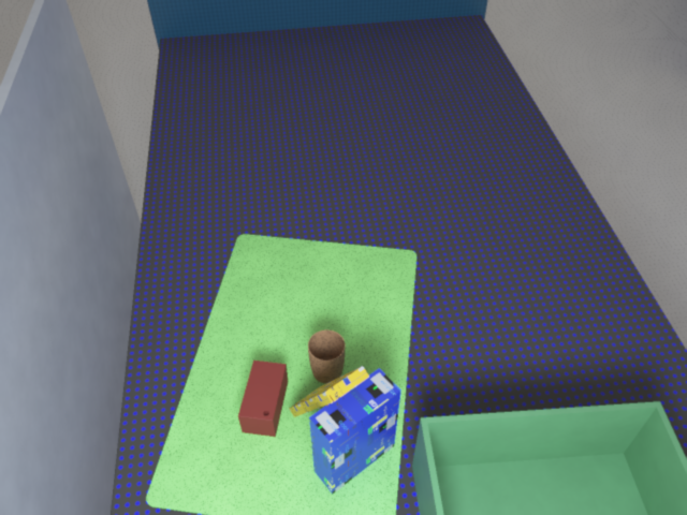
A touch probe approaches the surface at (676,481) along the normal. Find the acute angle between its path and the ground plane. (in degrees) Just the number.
0
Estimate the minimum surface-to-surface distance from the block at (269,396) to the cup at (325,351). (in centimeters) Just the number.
3.4
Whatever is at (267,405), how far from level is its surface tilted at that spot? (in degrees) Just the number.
0
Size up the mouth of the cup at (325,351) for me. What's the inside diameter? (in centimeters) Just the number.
5.2
